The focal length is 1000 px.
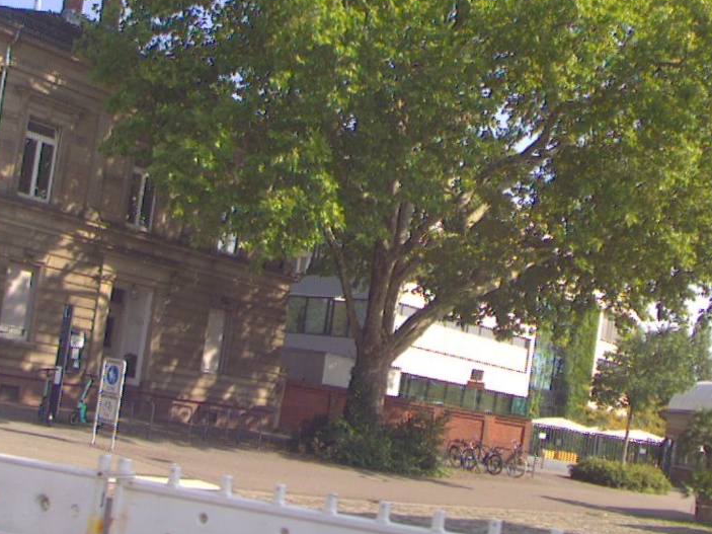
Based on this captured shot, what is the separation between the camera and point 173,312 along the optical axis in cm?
3149

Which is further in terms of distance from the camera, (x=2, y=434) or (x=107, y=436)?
(x=107, y=436)

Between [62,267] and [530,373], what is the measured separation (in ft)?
157

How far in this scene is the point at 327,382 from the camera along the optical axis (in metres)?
37.9

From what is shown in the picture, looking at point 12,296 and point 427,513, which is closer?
point 427,513

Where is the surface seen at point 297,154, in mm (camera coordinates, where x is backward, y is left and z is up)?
(-20263, 1204, 2122)

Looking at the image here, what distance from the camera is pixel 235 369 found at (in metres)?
33.4

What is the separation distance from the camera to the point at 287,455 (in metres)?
26.8

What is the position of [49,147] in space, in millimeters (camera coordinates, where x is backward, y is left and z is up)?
(-28814, 8804, 3249)

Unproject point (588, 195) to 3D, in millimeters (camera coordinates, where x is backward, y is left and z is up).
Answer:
(-24337, -5514, 1589)

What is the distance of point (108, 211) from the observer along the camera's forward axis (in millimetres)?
29947

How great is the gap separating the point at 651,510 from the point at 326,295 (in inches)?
1452

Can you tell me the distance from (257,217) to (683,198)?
1391cm

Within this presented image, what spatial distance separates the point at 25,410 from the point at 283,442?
816 cm

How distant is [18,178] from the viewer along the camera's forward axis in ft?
91.2

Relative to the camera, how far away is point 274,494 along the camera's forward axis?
55.9 ft

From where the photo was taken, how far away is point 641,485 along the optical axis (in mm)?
37086

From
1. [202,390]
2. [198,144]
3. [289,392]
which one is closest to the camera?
[198,144]

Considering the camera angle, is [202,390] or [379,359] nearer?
[379,359]

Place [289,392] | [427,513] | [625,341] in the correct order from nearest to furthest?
[427,513] → [289,392] → [625,341]

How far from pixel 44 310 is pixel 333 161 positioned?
31.4 feet

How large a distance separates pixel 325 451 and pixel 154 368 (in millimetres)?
6641

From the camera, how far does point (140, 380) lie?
1211 inches
